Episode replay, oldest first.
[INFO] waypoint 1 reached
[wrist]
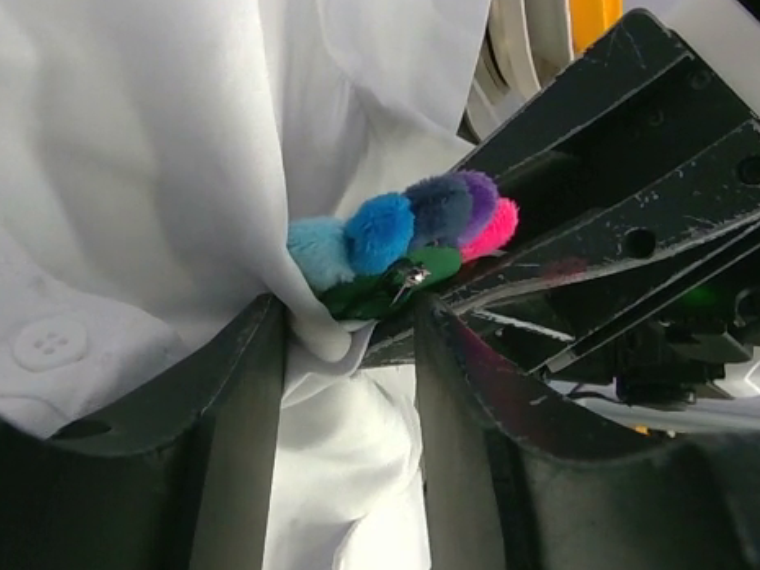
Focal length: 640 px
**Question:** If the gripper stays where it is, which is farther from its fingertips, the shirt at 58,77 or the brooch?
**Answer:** shirt

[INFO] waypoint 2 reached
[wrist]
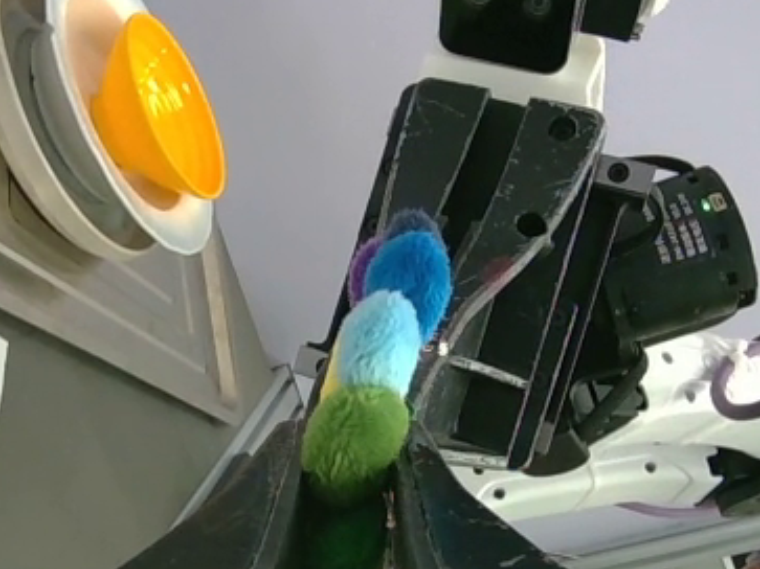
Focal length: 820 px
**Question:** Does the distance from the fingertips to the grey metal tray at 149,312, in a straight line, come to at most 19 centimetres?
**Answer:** No.

